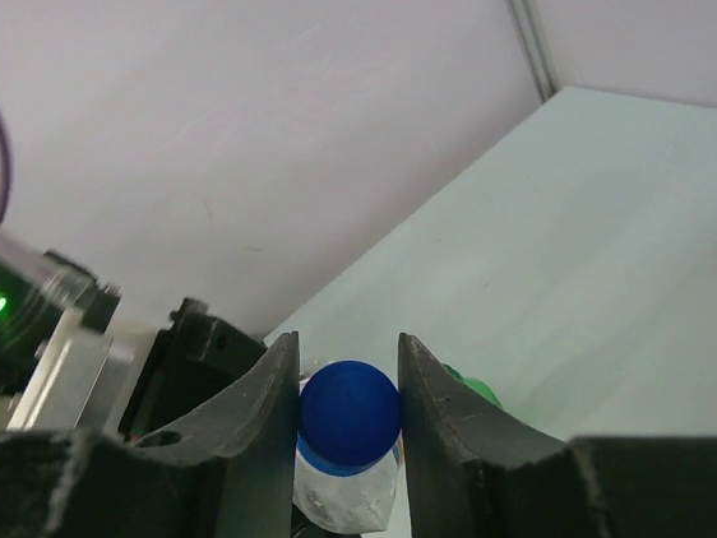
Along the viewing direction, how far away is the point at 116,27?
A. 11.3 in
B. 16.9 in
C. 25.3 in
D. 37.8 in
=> C
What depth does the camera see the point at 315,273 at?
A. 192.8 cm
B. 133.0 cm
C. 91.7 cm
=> C
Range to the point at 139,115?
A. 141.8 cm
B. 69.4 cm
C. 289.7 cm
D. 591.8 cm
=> B
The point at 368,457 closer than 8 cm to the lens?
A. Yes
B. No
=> B
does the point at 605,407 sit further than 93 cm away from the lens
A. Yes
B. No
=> B
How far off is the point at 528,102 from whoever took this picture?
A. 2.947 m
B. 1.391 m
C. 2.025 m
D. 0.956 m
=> D
